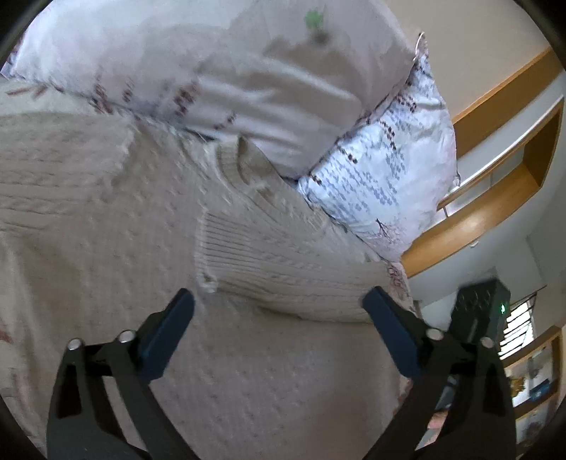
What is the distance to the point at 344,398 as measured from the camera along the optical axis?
184mm

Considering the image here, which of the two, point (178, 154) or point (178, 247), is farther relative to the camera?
point (178, 154)

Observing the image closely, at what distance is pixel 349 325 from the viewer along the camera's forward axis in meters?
0.264

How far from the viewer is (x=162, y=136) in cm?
18.7

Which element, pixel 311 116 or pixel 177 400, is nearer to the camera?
pixel 177 400

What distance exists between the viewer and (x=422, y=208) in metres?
0.425

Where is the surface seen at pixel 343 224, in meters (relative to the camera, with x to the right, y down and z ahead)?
(0.116, -0.012, 0.400)

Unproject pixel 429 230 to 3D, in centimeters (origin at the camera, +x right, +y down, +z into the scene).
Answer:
(121.3, -0.3, 149.5)

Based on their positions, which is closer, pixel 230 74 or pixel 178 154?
pixel 230 74

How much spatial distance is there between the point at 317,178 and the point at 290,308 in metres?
0.212

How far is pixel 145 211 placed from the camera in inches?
5.75

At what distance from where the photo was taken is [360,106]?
0.896 feet

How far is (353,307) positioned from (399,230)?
0.236 metres

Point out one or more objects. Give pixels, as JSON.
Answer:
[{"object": "cream cable-knit sweater", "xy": [283, 255]}]

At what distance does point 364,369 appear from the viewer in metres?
0.234

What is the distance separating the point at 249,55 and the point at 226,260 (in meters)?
0.191

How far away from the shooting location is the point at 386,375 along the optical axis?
0.261 meters

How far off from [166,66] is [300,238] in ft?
0.830
